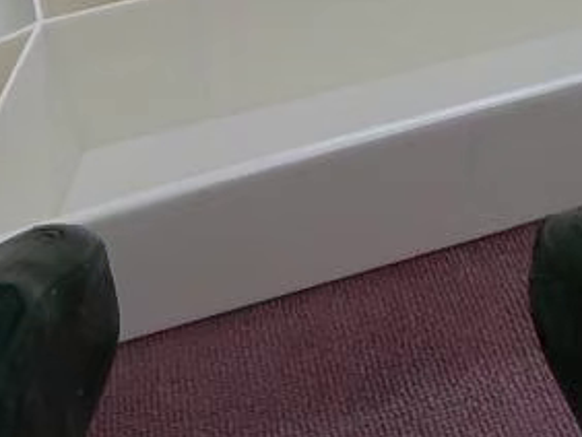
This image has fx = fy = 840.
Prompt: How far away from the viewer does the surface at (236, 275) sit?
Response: Close to 145 mm.

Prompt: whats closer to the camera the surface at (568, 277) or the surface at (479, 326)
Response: It's the surface at (568, 277).

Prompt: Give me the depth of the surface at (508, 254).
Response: About 158 mm from the camera.

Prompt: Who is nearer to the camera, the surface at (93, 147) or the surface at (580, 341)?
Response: Pretty sure it's the surface at (580, 341).

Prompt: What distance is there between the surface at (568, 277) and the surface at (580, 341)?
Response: About 7 mm apart.

